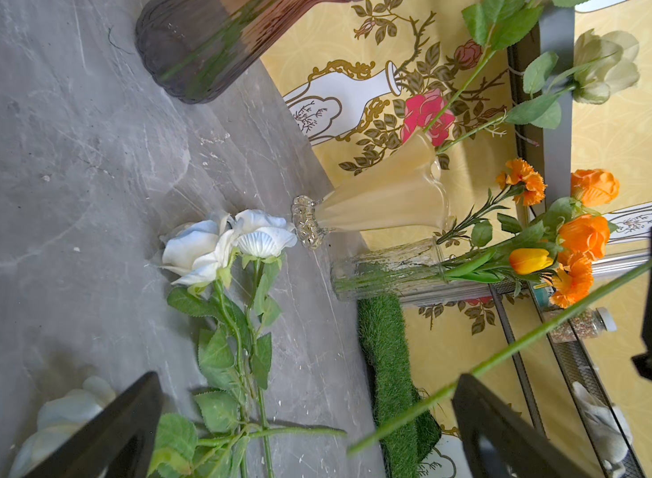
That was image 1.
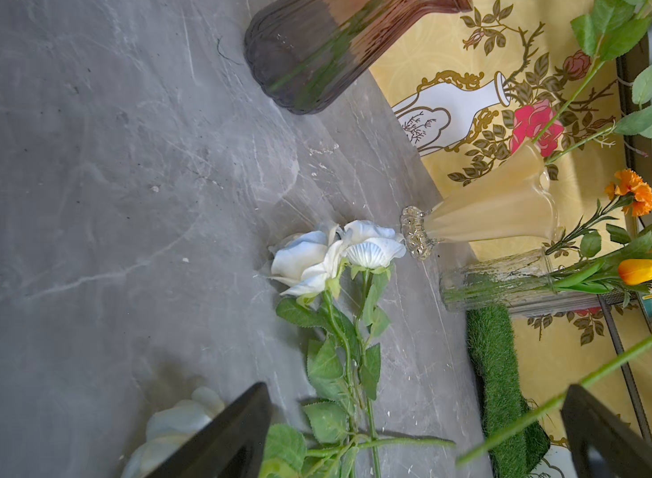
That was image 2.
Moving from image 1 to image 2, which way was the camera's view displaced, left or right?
left
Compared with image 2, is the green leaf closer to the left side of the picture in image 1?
yes
